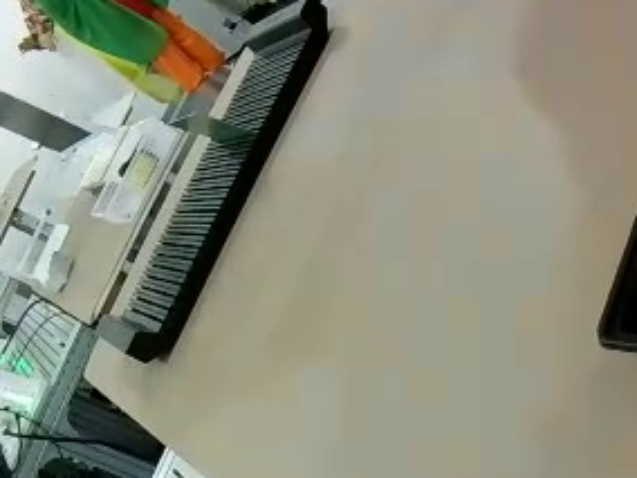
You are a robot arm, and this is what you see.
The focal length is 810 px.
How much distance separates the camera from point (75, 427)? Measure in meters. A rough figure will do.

It's roughly 2.04 meters from the lens.

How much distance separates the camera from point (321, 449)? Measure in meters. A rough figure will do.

It's roughly 0.55 meters from the lens.

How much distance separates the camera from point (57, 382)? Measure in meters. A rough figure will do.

It's roughly 1.99 meters from the lens.

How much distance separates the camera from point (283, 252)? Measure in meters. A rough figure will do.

It's roughly 0.77 meters from the lens.

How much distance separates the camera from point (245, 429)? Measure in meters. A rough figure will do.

It's roughly 0.66 meters from the lens.

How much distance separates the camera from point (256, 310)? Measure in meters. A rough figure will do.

It's roughly 0.76 meters from the lens.

